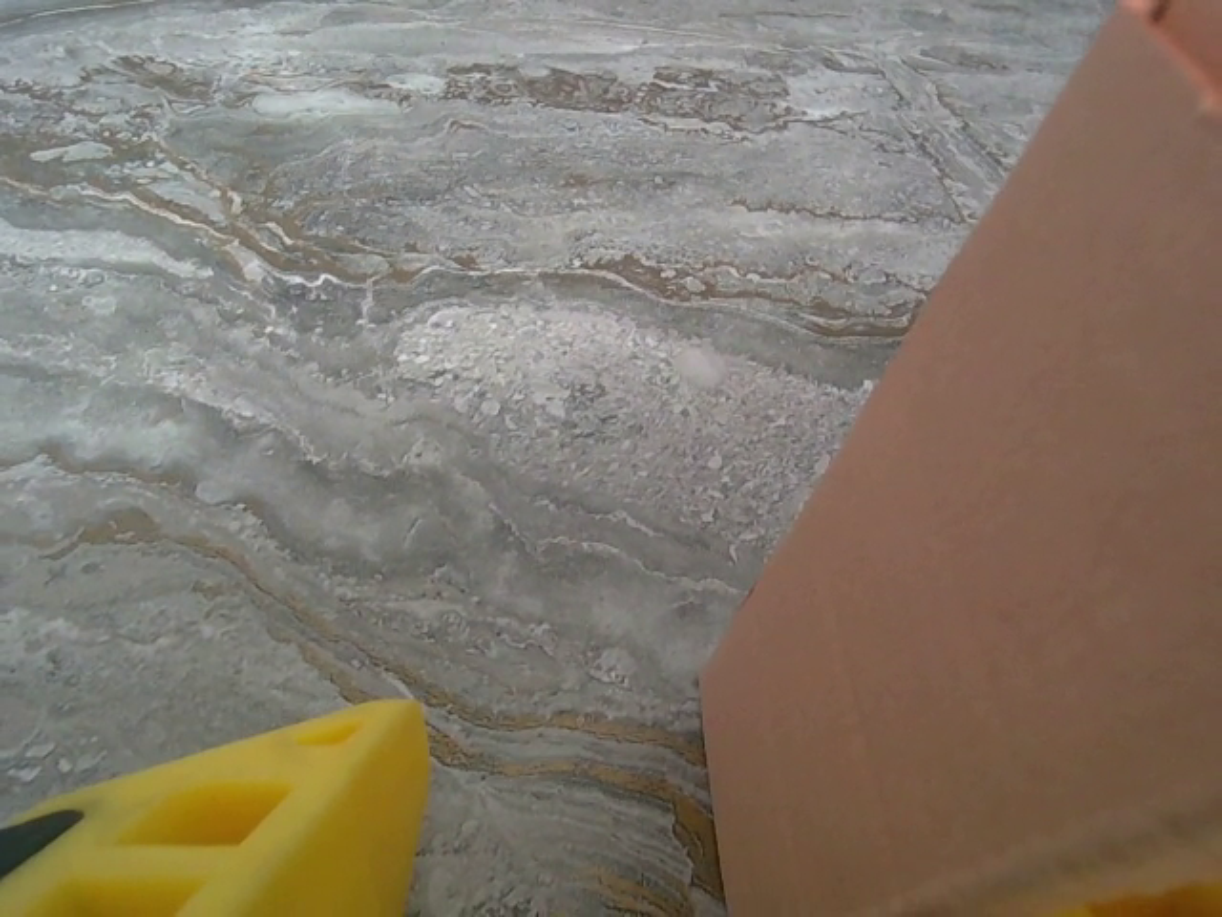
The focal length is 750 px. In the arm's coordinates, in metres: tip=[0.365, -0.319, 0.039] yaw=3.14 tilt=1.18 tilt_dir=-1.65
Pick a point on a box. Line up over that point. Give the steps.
Box: at (930, 753)
Spot straight below the gripper: (608, 792)
Error right in the image ≈ 0.018 m
Error up in the image ≈ -0.014 m (as if seen from straight overhead; perspective puts the point's pixel above the landing spot)
Image right, in the arm's axes = (cos(yaw), sin(yaw)) = (cos(3.14), sin(3.14)) = (-1.000, 0.002)
Image up, in the arm's axes = (-sin(yaw), cos(yaw)) = (-0.002, -1.000)
Move = error right × image right + error up × image up = 0.018 × (-1.000, 0.002) + (-0.014) × (-0.002, -1.000) = (-0.018, 0.014) m
New position = tip + move = (0.365, -0.319) + (-0.018, 0.014) = (0.347, -0.305) m
Length of the move = √((-0.018)² + 0.014²) = 0.023 m
Lined up before the move (within 0.02 m)? 0.023 ≥ 0.02, so no
